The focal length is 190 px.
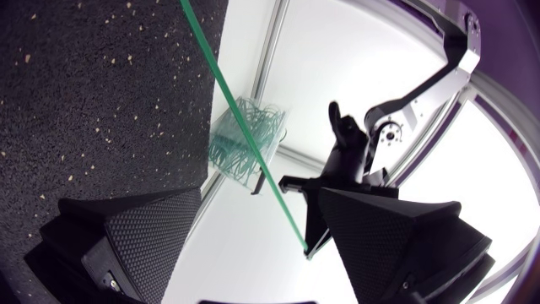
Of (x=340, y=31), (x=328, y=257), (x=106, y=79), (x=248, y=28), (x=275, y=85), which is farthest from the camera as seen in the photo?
(x=275, y=85)

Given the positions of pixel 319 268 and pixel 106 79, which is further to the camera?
pixel 319 268

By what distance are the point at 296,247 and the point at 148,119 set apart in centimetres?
61.8

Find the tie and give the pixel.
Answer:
[229,94]

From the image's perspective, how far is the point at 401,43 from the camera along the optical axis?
476 mm

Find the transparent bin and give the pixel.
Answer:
[242, 140]

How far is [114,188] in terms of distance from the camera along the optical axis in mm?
190

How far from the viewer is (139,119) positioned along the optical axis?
20.5 cm

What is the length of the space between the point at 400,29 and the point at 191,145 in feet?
2.337

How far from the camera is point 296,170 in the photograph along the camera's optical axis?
87.8 centimetres

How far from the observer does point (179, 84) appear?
0.850ft

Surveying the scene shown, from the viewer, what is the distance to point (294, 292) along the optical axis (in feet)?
1.555

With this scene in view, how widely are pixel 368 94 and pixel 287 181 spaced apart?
22.81 inches

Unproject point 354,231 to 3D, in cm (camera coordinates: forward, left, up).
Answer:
(7.3, -4.2, -4.1)

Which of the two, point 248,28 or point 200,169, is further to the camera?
point 200,169

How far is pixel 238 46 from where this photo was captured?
0.427 metres

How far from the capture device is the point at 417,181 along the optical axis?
69.0 centimetres

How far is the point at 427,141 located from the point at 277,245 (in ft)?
2.454

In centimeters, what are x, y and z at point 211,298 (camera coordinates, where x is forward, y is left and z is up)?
(41.2, 15.0, -46.0)
